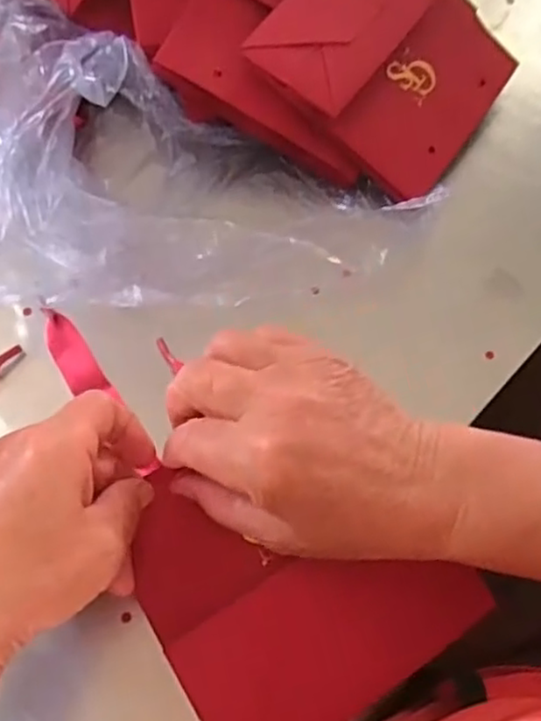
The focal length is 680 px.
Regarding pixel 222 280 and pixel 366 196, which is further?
pixel 366 196

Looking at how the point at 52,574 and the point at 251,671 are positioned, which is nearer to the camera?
the point at 52,574

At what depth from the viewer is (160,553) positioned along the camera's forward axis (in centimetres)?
32.3

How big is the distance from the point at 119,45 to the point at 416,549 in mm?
294

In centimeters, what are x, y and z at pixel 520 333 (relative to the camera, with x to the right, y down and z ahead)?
(14.2, -1.5, 38.3)

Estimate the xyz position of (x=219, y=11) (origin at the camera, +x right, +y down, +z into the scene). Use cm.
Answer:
(-3.1, -21.1, 40.1)

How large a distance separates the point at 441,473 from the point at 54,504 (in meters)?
0.150

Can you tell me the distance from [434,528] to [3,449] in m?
0.174

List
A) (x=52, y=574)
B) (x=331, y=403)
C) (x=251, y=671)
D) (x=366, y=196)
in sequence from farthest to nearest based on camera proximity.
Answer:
(x=366, y=196) > (x=251, y=671) > (x=331, y=403) > (x=52, y=574)

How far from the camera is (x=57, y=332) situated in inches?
15.06

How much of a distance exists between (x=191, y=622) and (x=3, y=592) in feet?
0.340

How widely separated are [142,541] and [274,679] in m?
0.086

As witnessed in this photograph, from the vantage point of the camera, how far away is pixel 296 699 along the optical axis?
308 mm

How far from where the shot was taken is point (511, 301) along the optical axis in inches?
15.59

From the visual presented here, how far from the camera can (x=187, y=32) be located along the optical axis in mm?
395

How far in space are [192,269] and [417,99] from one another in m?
0.181

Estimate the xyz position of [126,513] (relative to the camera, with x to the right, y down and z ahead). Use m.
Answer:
(-0.061, 0.064, 0.289)

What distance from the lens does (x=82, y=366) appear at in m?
0.375

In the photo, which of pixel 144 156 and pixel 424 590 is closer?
pixel 424 590

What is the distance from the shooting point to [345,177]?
0.416 m

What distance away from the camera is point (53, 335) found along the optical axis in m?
0.382

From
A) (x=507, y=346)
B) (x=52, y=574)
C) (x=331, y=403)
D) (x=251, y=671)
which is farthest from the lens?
(x=507, y=346)

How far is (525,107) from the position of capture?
0.458 meters
